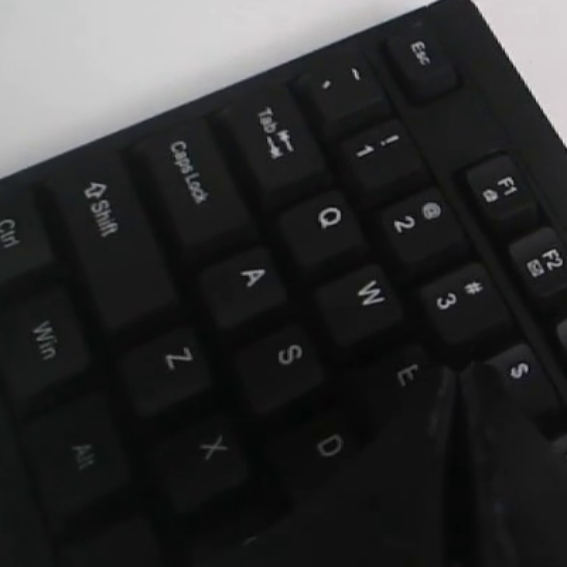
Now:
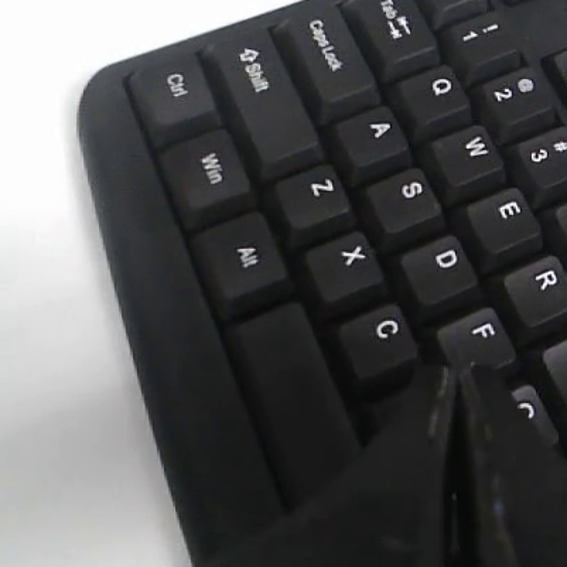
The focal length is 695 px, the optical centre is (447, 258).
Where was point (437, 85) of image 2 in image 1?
[325, 216]
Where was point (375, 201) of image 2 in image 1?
[243, 372]
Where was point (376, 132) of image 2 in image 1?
[248, 280]
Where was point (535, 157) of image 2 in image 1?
[441, 303]
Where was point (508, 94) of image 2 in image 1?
[410, 222]
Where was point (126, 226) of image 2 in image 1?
out of view
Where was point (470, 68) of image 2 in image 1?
[365, 191]
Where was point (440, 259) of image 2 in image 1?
[322, 447]
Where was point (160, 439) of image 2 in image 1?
out of view
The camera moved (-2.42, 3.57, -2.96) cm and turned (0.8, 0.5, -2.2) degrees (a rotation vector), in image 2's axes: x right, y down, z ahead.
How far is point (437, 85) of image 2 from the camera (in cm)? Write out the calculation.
Same point in image 1: (325, 216)
Lens distortion: small
With the camera's turn undone = (325, 216) rotated by (-0.8, -0.5, 2.2) degrees = (320, 221)
Parallax in y = 221 - 85 = 136 px
Pixels from centre = 221 - 258 = -37 px
Depth = (focal length * move down - pixels from centre * move ahead) / parallax = (695 * 3.57 - (-37) * (-2.96)) / 136 = (2481.15 - 109.52) / 136 = 2371.63 / 136 = 17.4 cm
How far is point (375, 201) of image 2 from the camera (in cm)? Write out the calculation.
Same point in image 1: (243, 372)
Lens distortion: small
With the camera's turn undone = (243, 372) rotated by (-0.8, -0.5, 2.2) degrees = (231, 374)
Parallax in y = 374 - 201 = 173 px
Pixels from centre = 374 - 258 = 116 px
Depth = (focal length * move down - pixels from centre * move ahead) / parallax = (695 * 3.57 - 116 * (-2.96)) / 173 = (2481.15 - (-343.36)) / 173 = 2824.51 / 173 = 16.3 cm
